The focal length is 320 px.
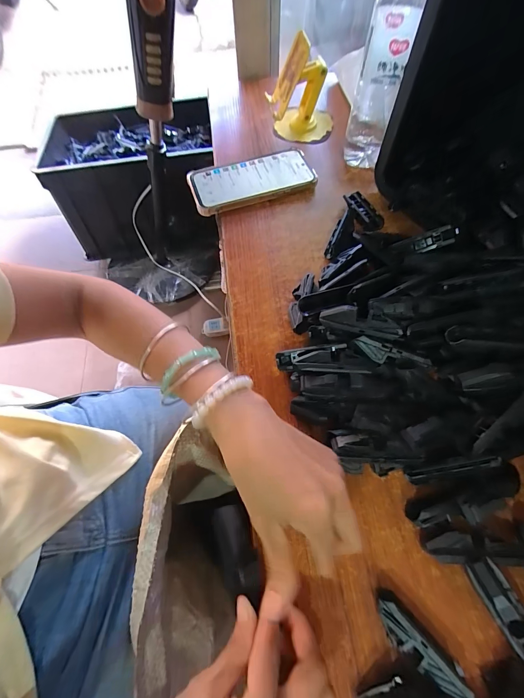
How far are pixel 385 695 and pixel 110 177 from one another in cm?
106.6

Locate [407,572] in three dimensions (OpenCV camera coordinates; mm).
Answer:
(114, 175, 248)

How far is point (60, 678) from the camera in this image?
11.32 inches

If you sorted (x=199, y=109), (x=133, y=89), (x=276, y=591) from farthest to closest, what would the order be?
(x=133, y=89) > (x=199, y=109) > (x=276, y=591)

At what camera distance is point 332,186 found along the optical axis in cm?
44.7

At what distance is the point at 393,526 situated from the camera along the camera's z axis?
0.263m

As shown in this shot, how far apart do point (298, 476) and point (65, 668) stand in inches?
12.07

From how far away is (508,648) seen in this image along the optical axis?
0.226m

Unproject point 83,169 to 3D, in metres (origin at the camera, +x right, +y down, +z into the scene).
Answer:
(-0.462, -0.465, 0.825)

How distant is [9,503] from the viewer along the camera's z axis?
267 millimetres

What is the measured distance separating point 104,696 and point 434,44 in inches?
27.31

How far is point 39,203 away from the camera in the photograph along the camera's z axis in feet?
5.412

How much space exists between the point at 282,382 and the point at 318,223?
0.730 ft

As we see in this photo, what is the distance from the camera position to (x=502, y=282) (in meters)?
0.296

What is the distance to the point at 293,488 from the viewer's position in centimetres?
19.6

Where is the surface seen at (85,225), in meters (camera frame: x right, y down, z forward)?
(-0.554, -0.387, 0.998)

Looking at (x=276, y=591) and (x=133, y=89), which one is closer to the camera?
(x=276, y=591)

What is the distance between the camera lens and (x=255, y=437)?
212mm

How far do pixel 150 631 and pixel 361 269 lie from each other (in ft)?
1.399

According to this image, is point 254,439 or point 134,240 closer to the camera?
point 254,439

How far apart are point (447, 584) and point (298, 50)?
607mm

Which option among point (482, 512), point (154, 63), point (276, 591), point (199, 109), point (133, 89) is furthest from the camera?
point (133, 89)

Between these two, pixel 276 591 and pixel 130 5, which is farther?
pixel 130 5
